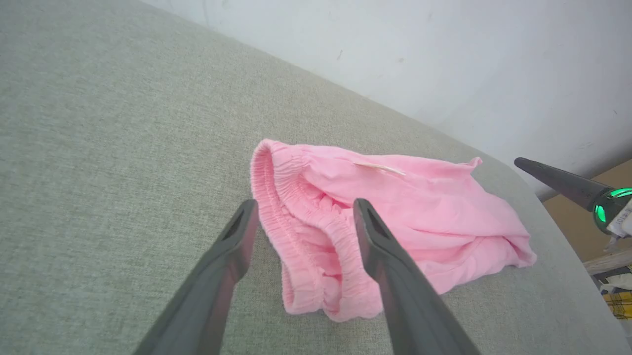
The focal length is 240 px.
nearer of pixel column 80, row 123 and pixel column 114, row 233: pixel column 114, row 233
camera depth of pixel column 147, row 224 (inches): 5.4
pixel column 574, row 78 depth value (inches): 21.3
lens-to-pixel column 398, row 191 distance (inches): 7.6
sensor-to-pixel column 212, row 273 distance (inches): 2.7
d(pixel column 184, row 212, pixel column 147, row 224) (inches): 0.8
